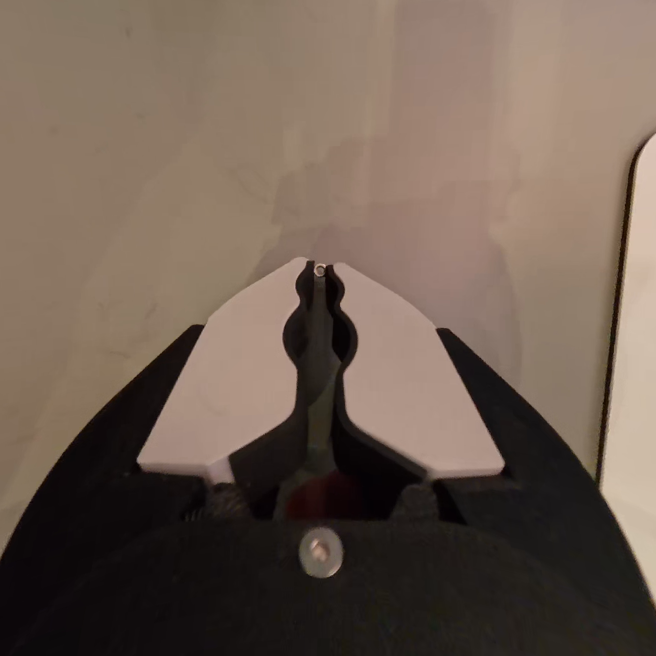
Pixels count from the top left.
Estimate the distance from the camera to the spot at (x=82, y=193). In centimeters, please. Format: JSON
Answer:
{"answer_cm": 14.8}
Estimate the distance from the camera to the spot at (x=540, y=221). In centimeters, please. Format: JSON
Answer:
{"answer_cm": 15.6}
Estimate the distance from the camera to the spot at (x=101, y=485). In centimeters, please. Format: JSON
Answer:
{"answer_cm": 6.4}
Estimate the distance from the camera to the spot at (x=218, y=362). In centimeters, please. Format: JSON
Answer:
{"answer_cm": 8.6}
